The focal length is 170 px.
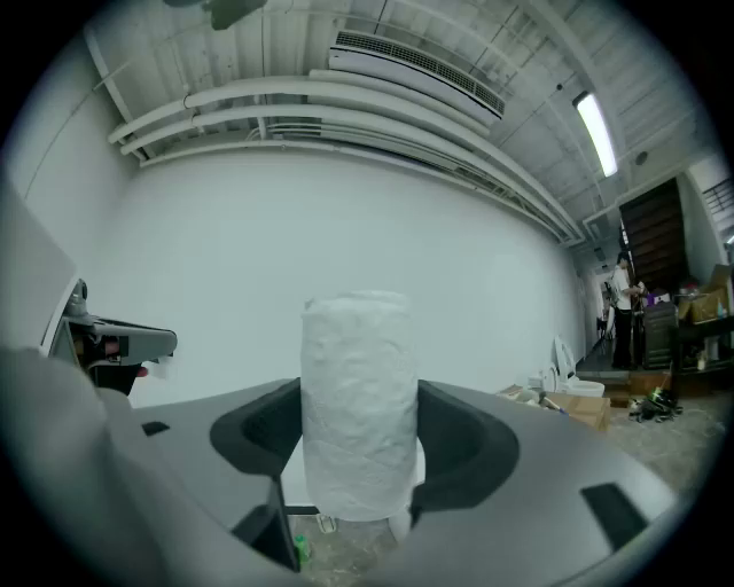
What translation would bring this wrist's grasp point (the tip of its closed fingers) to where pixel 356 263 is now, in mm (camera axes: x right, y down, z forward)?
(-56, -226, 868)

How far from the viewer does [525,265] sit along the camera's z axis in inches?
60.11

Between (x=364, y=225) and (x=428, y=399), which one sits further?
(x=364, y=225)

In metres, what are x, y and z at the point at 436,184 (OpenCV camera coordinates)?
(0.618, -0.977, 1.334)

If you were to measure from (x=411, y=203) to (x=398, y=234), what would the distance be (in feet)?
1.07

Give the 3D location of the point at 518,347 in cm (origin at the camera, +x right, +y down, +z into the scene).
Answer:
(139.8, 50.3, 125.5)

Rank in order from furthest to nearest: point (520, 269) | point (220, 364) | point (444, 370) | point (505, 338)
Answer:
1. point (520, 269)
2. point (505, 338)
3. point (444, 370)
4. point (220, 364)

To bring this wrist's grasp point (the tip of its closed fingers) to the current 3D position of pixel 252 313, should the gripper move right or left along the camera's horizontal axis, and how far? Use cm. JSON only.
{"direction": "left", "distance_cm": 56.7}

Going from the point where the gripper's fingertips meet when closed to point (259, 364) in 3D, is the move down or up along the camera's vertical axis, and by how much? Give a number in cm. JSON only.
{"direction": "down", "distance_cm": 29.5}

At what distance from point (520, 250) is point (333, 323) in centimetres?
231.9

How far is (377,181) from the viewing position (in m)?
1.15

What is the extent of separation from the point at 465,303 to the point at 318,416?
1284mm

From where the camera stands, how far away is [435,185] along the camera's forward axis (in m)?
1.32

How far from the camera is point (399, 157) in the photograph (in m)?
1.22

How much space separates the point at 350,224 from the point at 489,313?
1229 millimetres

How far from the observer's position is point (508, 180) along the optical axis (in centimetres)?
120.1

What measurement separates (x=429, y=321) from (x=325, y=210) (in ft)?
3.10

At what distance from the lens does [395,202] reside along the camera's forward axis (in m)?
1.15

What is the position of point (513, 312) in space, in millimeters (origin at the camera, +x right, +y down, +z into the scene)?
(1333, 174, 1302)

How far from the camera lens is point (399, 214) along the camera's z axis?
44.73 inches

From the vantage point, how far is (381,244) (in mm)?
1045

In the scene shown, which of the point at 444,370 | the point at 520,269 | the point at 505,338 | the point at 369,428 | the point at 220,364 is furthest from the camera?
the point at 520,269

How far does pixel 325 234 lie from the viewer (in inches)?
37.81

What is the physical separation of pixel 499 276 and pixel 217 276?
2059 mm

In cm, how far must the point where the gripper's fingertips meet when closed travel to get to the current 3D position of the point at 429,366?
102.2

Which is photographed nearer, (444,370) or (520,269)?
(444,370)
